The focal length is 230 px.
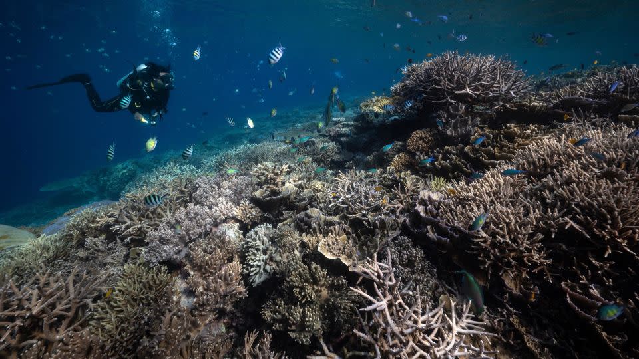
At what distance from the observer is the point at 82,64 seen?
175 feet

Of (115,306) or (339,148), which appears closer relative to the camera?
(115,306)

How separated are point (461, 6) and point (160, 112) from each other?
37.6 metres

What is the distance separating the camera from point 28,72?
49312mm

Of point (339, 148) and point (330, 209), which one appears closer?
point (330, 209)

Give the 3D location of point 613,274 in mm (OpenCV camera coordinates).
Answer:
(3098, 1000, 2443)

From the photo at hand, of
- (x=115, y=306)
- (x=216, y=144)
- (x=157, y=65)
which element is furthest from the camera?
(x=216, y=144)

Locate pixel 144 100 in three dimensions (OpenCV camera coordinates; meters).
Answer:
(-6.20, -2.79, 8.19)

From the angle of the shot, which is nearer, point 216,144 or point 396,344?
point 396,344

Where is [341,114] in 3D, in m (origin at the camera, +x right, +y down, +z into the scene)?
(1.62, -4.70, 16.80)

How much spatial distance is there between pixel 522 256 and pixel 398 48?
46.0 ft

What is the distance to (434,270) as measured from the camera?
10.5 feet

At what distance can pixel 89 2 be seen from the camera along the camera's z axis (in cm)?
2678

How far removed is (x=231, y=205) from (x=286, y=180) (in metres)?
1.37

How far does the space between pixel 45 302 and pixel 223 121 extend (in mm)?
60711

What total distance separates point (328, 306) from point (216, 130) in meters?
38.7

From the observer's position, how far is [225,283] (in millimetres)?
3672

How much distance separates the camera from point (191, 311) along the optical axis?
3.56 m

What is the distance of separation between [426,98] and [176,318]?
6.70 metres

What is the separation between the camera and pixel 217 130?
36125mm

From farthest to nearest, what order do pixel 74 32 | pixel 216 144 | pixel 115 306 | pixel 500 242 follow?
1. pixel 74 32
2. pixel 216 144
3. pixel 115 306
4. pixel 500 242

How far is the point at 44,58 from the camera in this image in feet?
144

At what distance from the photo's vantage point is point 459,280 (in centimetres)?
315
